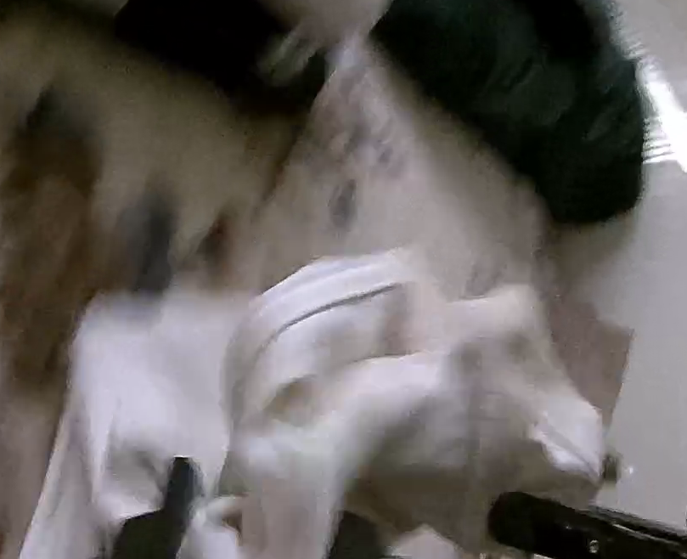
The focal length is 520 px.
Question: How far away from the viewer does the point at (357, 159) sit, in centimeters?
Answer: 39.6 centimeters.

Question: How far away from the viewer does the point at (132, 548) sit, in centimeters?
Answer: 8.4 centimeters.

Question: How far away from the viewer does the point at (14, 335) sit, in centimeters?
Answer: 16.3 centimeters.

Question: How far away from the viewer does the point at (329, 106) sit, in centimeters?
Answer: 38.8 centimeters.

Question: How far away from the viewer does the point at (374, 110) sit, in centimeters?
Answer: 44.4 centimeters.

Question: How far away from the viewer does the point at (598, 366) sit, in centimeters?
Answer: 78.7 centimeters.

